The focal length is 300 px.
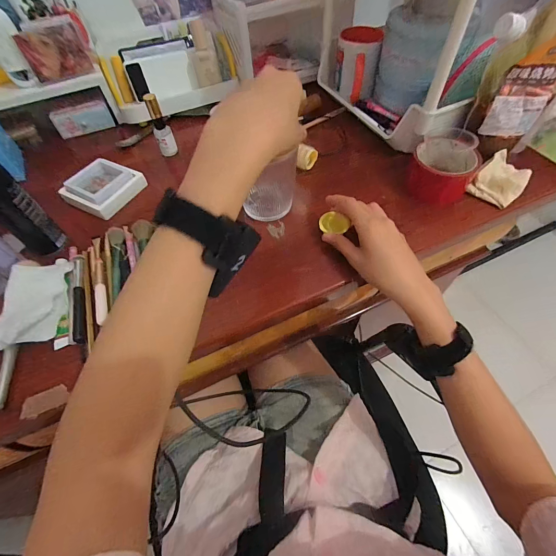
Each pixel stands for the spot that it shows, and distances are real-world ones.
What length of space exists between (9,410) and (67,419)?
18.6 cm

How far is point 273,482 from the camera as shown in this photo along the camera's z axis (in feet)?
1.23

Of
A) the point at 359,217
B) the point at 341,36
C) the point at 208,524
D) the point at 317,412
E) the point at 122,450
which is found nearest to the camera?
the point at 122,450

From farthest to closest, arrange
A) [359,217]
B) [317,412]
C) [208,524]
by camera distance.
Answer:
[317,412]
[208,524]
[359,217]

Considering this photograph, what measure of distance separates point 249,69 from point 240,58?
0.03 m

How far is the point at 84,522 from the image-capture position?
156mm

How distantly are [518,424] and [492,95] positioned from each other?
1.314ft

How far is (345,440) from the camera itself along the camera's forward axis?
422 millimetres

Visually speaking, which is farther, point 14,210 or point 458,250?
point 458,250

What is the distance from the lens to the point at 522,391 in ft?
3.64

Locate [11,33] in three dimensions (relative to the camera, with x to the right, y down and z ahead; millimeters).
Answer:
(-396, -363, 445)

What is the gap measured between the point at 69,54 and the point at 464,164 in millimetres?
641

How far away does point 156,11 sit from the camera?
1.773ft

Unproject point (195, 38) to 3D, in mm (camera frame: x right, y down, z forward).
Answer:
(-145, -420, 526)

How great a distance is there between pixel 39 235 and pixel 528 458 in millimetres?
595

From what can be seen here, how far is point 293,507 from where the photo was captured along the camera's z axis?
0.36 meters

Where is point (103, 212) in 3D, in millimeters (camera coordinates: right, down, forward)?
(-246, -92, 423)

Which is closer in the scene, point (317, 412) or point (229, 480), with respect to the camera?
point (229, 480)

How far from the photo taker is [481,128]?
42.5 cm

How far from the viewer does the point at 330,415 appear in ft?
1.53

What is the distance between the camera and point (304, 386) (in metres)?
0.50

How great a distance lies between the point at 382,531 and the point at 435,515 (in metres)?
0.28

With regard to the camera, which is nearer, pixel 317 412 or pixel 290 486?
pixel 290 486
